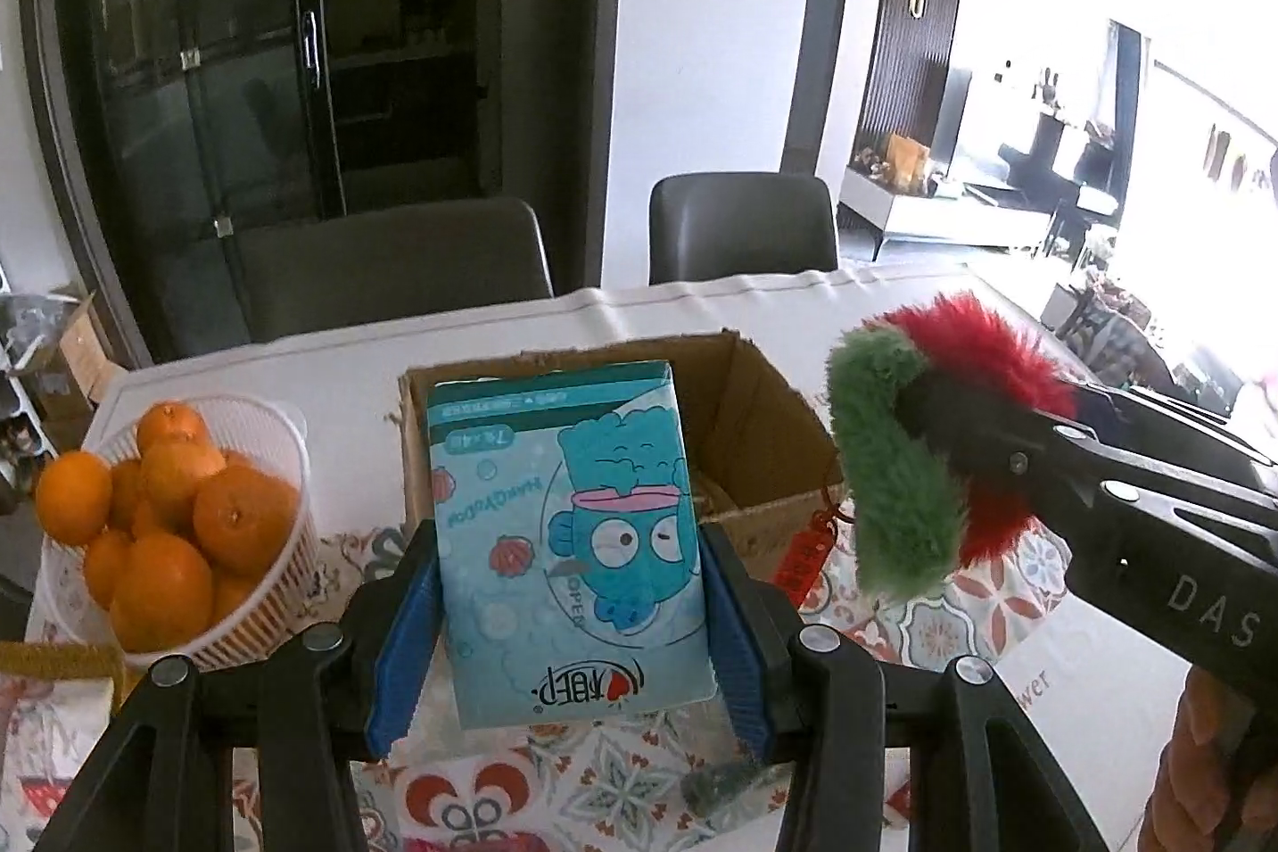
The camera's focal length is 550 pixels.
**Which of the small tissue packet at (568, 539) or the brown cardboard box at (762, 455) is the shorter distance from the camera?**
the small tissue packet

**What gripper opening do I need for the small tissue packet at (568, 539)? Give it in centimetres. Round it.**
5 centimetres

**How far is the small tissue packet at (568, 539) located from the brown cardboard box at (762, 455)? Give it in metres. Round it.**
0.30 metres

